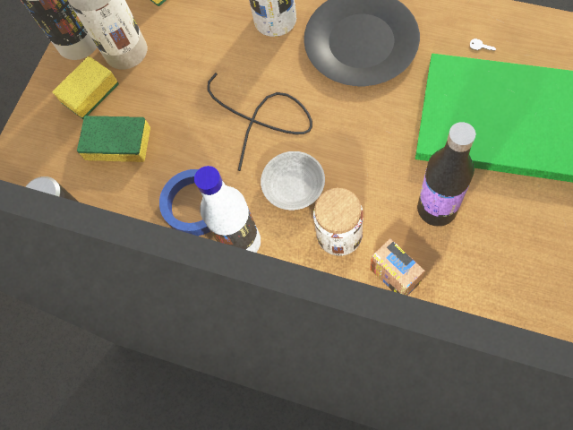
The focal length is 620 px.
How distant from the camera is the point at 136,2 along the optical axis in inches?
44.12

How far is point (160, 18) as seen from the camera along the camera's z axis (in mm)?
1102

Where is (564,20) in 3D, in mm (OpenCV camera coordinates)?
(465, -326, 1018)

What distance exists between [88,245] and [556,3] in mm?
2002

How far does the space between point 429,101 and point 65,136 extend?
0.593 metres

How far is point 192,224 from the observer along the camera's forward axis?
36.51 inches

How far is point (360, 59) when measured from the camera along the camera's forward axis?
1026mm

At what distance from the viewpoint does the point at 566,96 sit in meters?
0.941

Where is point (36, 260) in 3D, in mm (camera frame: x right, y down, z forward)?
(-239, 43, 601)

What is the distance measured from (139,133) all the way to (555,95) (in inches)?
25.64

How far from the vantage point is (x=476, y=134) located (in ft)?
3.060

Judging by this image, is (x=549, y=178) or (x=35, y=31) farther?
(x=35, y=31)

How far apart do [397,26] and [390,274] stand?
0.453m

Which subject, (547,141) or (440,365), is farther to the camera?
(547,141)

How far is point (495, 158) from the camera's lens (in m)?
0.916

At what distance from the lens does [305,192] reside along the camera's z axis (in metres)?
0.949

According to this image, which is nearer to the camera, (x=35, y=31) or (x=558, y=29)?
(x=558, y=29)
